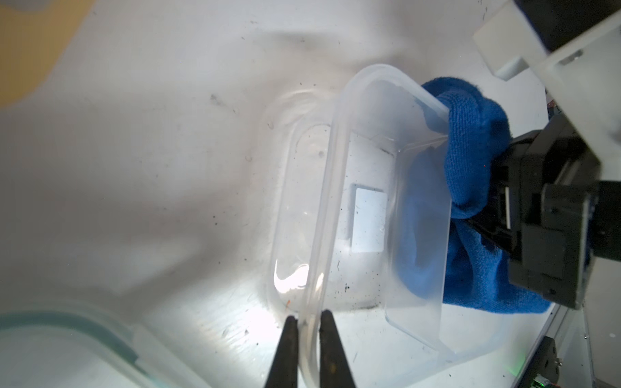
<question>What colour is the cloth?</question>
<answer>The cloth is blue.</answer>
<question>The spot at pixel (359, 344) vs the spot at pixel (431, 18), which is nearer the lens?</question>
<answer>the spot at pixel (359, 344)</answer>
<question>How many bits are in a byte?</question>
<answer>Eight bits</answer>
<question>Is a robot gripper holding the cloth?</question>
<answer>Yes, it is.</answer>
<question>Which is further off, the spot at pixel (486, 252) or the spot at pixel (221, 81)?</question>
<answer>the spot at pixel (486, 252)</answer>
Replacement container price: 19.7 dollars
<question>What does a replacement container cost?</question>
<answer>19.7 dollars</answer>
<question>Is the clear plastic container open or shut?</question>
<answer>Open</answer>
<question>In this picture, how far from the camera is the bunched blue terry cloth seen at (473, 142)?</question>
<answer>about 14 centimetres</answer>
